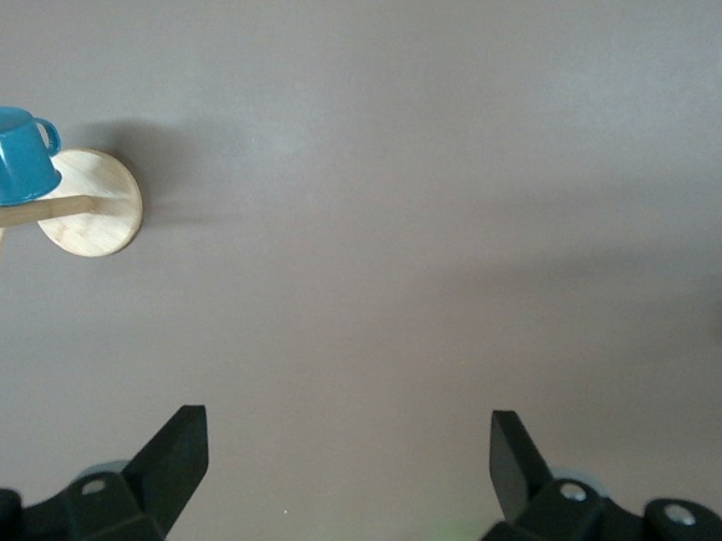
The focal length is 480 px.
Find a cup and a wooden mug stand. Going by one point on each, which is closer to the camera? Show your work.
Cup: pixel (18, 174), depth ≈ 44.3 cm
Wooden mug stand: pixel (92, 215), depth ≈ 57.9 cm
Comparison: 44.3 < 57.9
Closer to the camera: cup
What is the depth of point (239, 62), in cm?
55.4
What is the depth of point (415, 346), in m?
0.618
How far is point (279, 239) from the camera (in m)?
0.594
